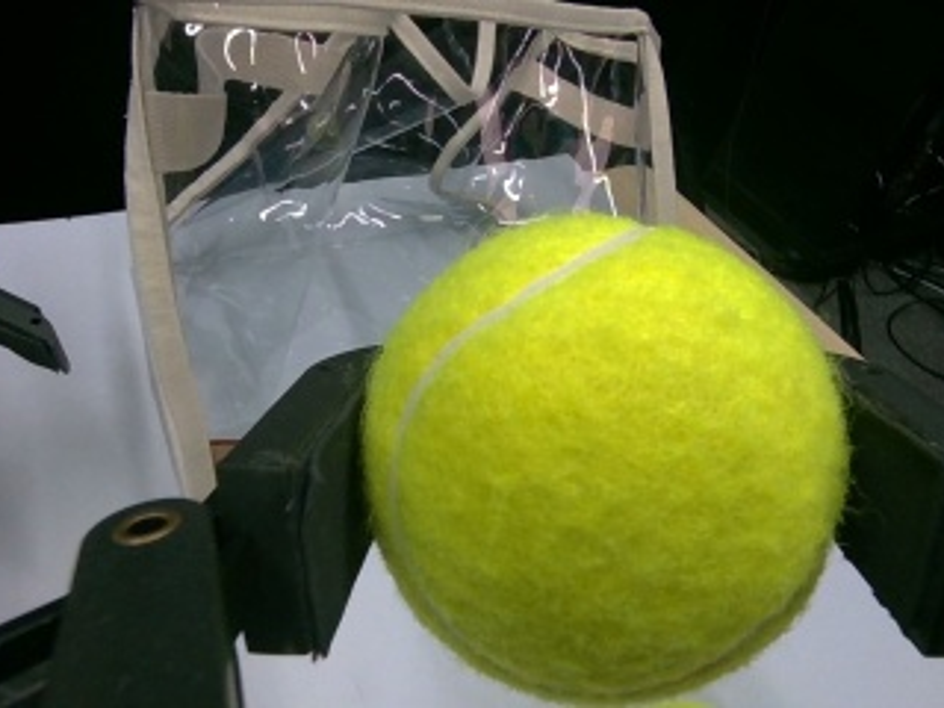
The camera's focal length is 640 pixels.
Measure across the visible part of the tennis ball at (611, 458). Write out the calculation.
Real size ~ 5.9 cm
Endpoints: (364, 458), (848, 458)
Size in the image = 848 - 364 = 484 px
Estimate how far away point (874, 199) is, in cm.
161.7
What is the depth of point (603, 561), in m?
0.067
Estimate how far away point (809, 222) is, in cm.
158.0
